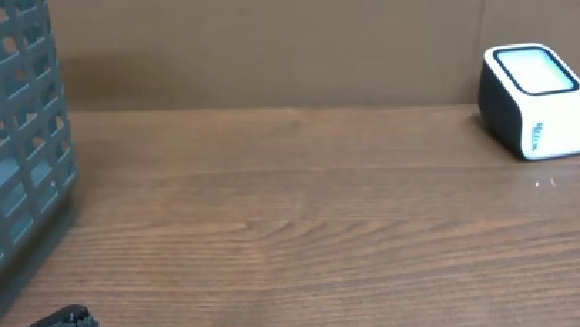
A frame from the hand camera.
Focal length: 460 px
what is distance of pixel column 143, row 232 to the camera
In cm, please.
41.0
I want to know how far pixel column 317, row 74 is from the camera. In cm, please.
61.5
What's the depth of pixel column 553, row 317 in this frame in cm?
29.0
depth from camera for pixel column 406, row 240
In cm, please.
37.1
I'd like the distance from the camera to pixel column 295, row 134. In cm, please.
55.4
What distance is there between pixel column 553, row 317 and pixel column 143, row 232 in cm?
32.6
